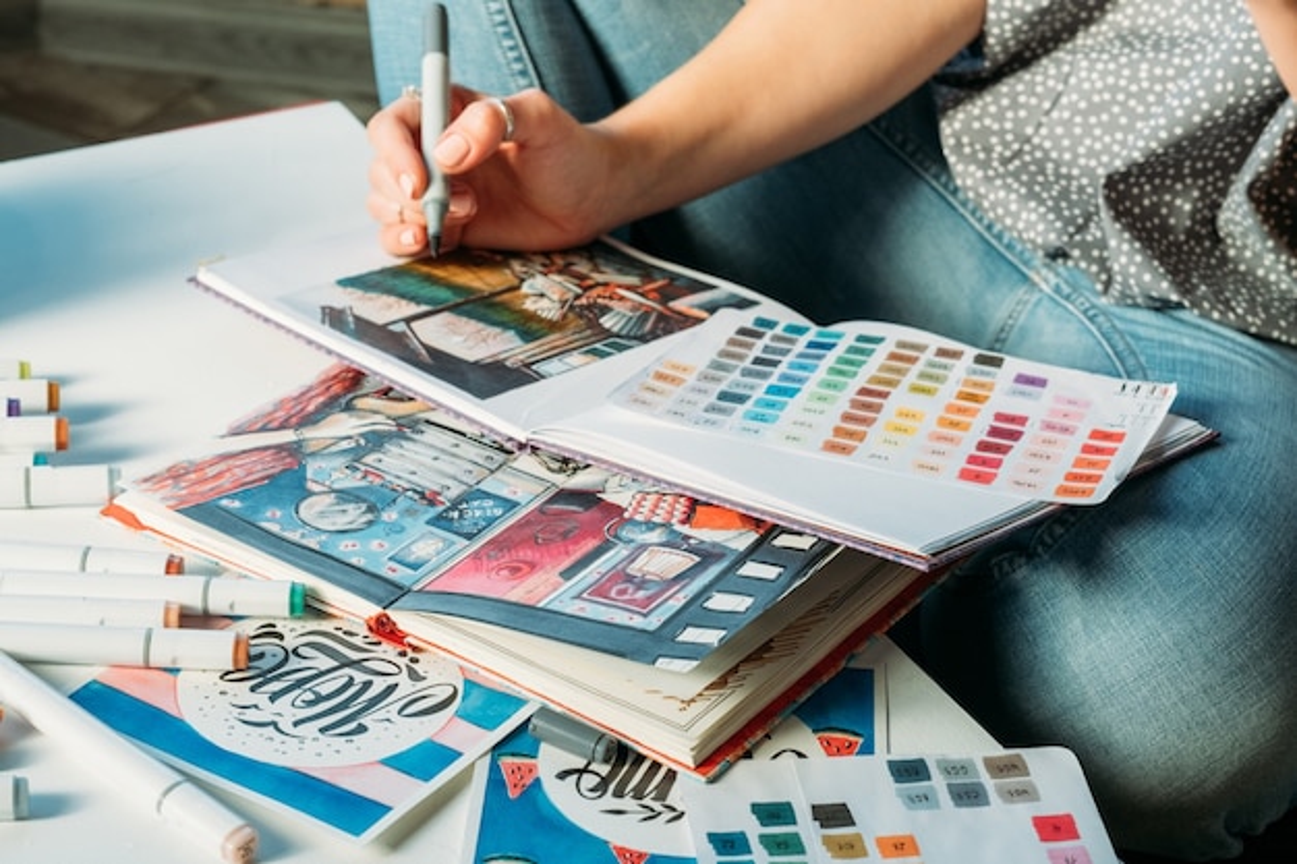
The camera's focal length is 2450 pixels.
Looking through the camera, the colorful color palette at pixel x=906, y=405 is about 33.1 inches away.
